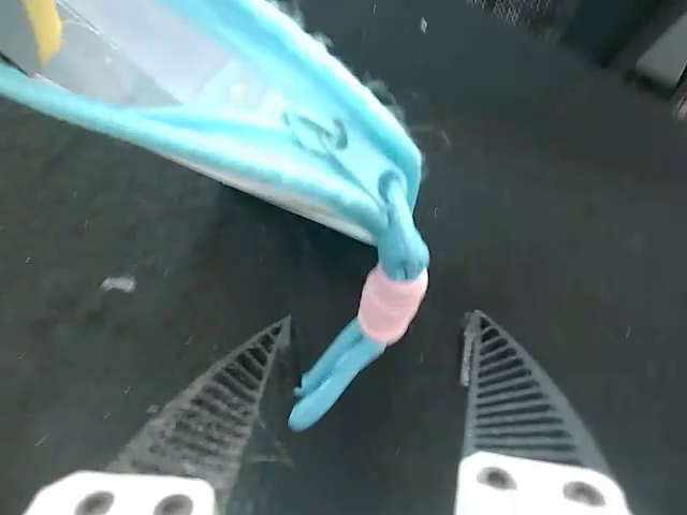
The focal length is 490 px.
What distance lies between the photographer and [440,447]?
22.9 centimetres

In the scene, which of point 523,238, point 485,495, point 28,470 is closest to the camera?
point 485,495

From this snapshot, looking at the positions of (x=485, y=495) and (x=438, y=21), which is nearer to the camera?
(x=485, y=495)

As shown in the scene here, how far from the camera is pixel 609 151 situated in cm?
32.4

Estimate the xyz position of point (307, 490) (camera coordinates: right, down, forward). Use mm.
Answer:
(-13, 105, 215)

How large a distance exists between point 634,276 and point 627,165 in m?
0.083

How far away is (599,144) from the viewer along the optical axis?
1.072ft

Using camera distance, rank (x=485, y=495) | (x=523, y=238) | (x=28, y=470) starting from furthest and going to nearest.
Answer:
(x=523, y=238) > (x=28, y=470) > (x=485, y=495)

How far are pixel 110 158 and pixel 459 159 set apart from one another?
215 millimetres

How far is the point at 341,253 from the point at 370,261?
0.66 inches

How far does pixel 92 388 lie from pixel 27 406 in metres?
0.029

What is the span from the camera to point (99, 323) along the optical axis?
24.3 cm

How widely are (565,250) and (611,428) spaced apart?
9.9cm

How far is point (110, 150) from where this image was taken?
29.4 centimetres

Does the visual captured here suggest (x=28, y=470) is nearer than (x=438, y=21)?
Yes

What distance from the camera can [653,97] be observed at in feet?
1.158

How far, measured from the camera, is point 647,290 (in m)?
0.277

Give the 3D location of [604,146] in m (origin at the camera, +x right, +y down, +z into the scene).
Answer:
(0.178, -0.071, 0.326)

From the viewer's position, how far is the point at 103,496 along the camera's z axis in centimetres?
7.3

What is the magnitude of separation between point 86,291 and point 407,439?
177 millimetres

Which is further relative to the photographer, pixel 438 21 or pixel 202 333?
pixel 438 21

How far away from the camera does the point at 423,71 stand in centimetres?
34.9

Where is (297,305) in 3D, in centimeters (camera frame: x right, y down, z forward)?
(-2.1, 2.8, 25.5)
